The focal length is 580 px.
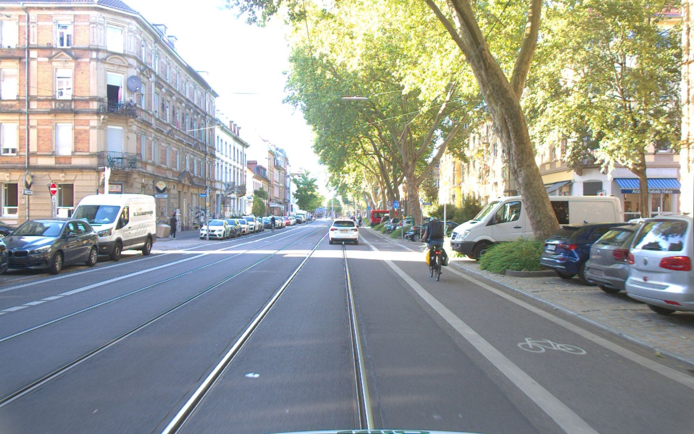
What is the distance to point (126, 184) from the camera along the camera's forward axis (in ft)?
136

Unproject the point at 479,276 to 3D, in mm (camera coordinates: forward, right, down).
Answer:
(17132, 3722, 1758)

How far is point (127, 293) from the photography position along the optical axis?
39.4 ft

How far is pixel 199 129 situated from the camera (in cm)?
6199

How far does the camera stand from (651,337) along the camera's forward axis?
8.08 metres

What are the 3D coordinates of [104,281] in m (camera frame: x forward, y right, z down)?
(14.91, -6.35, 1.66)

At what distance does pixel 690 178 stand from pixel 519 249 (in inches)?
663

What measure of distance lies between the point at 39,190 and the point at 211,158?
27.7 metres

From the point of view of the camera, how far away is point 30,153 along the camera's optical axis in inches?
1573

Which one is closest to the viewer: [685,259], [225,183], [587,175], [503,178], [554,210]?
[685,259]

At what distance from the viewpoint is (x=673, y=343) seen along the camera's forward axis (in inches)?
304

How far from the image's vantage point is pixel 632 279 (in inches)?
384

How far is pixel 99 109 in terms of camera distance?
40.1 metres

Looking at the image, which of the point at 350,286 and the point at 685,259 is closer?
the point at 685,259

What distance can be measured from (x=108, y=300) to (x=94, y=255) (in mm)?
9803

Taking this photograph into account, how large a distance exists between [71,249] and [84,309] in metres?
9.04

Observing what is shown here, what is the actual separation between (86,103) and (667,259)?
39.5 metres

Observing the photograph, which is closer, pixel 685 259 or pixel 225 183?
pixel 685 259

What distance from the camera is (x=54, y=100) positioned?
131 ft

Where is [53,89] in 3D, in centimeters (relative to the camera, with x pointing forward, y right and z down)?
(3968, -2036, -806)

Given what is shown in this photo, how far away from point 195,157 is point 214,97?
1053 centimetres

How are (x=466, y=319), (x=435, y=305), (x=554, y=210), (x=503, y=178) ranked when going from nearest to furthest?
1. (x=466, y=319)
2. (x=435, y=305)
3. (x=554, y=210)
4. (x=503, y=178)

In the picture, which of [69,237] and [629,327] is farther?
[69,237]
